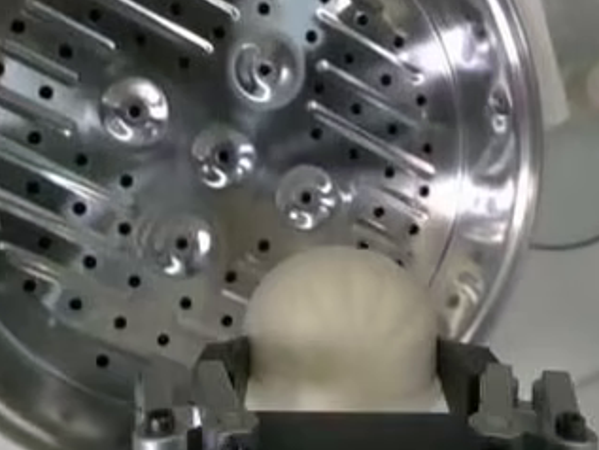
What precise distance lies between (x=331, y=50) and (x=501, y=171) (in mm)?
114

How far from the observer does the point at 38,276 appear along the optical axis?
31.9 centimetres

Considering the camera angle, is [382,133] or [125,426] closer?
[125,426]

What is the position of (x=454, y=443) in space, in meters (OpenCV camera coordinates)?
(0.038, 0.053, 0.152)

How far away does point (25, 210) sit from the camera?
31.4cm

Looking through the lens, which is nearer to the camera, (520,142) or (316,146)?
(520,142)

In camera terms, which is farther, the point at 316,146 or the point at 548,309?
the point at 548,309

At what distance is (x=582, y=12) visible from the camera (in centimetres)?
54.8

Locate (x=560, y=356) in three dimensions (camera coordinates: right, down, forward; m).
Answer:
(0.245, 0.123, 0.577)

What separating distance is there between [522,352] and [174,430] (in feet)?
1.587

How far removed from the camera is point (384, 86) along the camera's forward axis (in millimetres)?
352

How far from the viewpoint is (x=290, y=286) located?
0.762 feet

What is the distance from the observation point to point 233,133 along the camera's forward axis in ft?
1.095

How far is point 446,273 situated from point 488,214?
43mm

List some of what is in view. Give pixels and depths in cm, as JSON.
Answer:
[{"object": "baozi", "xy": [341, 333], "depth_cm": 22.5}]

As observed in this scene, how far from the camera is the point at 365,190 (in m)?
0.356

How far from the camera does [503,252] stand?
1.025 feet

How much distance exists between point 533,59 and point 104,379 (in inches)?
10.69
